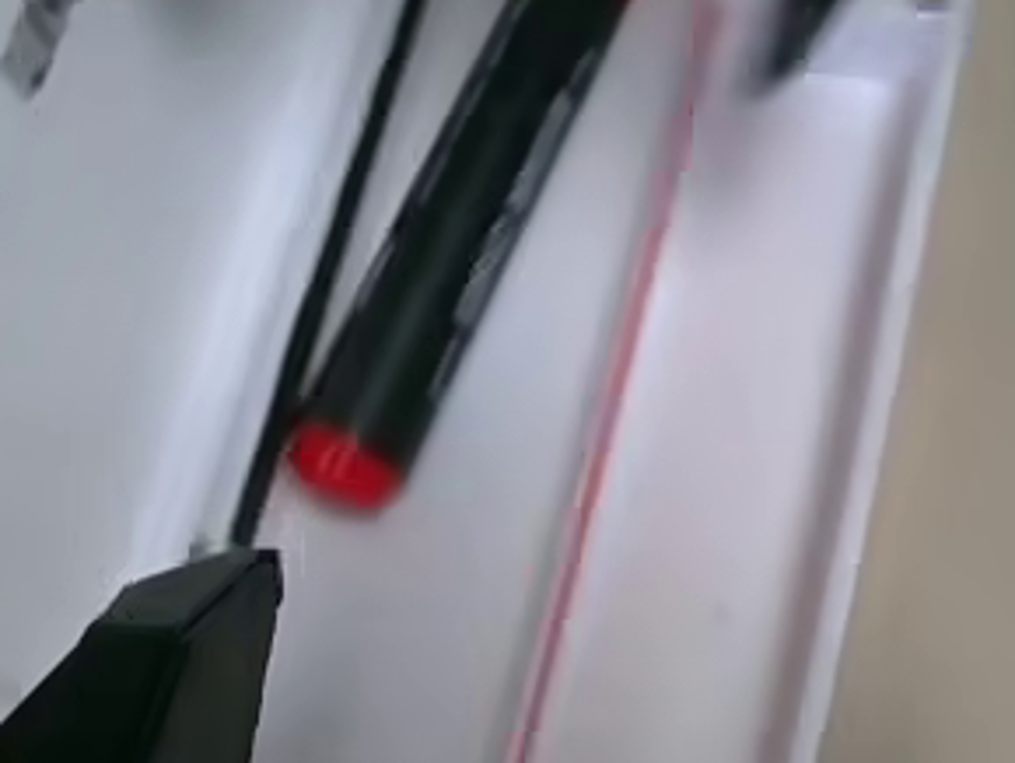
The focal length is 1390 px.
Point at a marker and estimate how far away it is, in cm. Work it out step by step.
Position in the image: (397, 351)
Opposite edges: (442, 136), (544, 183)
Span in pixels = sqrt((544 - 442)^2 + (183 - 136)^2) = 112 px
Physical span ≈ 1.6 cm
Distance = focal length * physical span / span in pixels = 1390 * 1.6 / 112 = 19.9 cm
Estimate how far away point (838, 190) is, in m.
0.206
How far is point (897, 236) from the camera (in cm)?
20.3
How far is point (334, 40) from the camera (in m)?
0.206
